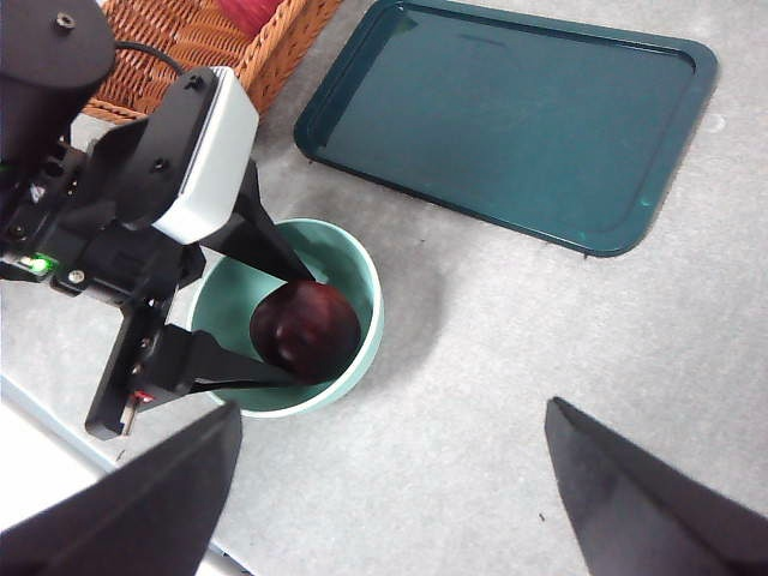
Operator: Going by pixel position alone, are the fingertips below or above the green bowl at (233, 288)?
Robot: Below
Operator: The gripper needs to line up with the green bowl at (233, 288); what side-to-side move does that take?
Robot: Left: 4.2 in
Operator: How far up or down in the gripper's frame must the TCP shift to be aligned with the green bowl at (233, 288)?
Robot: Down: 2.3 in
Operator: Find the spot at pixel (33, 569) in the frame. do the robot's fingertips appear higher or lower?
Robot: Higher
